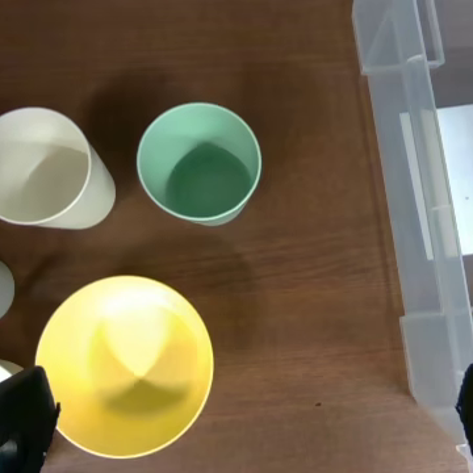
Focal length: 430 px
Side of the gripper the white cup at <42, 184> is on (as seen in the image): left
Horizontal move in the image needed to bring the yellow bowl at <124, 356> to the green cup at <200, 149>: right.
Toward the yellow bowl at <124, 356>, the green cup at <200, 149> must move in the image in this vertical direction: down.
